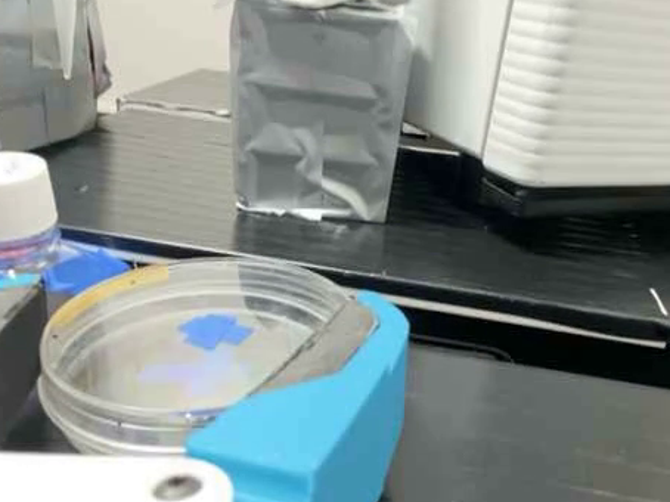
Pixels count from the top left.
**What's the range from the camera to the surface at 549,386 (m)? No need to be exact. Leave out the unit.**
0.21

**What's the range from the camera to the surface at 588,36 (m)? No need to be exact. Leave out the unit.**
0.29

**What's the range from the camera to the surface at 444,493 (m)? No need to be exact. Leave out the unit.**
0.17

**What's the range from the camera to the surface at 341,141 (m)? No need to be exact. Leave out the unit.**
0.35

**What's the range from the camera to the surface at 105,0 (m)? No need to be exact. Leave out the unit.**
1.30

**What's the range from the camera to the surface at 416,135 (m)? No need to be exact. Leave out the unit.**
0.53

